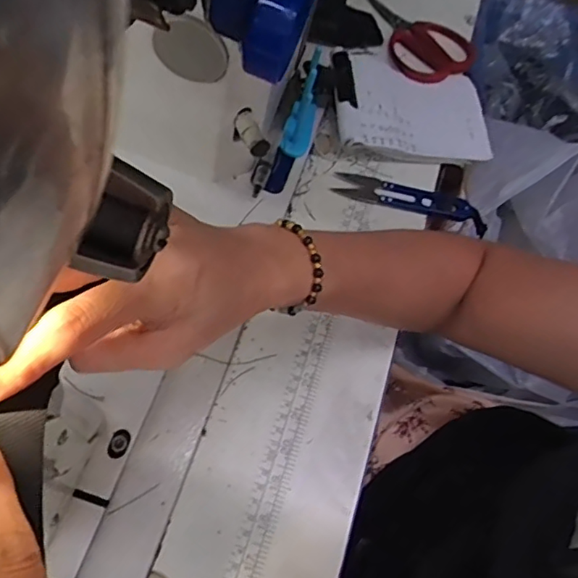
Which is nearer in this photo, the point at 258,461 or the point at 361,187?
the point at 258,461

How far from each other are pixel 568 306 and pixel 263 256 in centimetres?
17.8

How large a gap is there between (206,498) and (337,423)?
0.103 meters

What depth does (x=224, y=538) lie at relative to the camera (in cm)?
36.3

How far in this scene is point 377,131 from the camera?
1.619ft

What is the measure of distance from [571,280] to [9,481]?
292mm

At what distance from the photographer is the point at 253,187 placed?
46.8cm

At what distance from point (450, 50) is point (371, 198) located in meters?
0.218

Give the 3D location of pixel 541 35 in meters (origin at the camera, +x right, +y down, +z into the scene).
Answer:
(0.443, -0.445, 0.987)

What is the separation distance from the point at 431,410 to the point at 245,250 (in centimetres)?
42.9

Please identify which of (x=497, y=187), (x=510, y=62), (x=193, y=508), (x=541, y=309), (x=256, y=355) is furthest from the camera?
(x=510, y=62)

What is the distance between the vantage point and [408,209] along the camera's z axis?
1.582 ft

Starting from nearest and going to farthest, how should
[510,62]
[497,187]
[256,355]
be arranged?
[256,355] < [497,187] < [510,62]

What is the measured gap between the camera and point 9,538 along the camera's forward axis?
0.540 feet

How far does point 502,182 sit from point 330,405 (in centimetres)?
40.4

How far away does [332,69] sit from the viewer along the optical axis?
50.5 cm

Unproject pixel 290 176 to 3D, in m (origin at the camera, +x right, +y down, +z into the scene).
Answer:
(0.001, -0.099, 0.493)

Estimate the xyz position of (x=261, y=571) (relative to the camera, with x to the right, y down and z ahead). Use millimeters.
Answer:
(-17, 178, 354)

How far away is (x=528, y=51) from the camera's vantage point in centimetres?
101.1

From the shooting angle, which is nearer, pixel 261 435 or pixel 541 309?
pixel 541 309

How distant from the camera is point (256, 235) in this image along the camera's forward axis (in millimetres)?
277

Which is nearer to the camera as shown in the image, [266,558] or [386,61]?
[266,558]

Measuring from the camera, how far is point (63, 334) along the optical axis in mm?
181
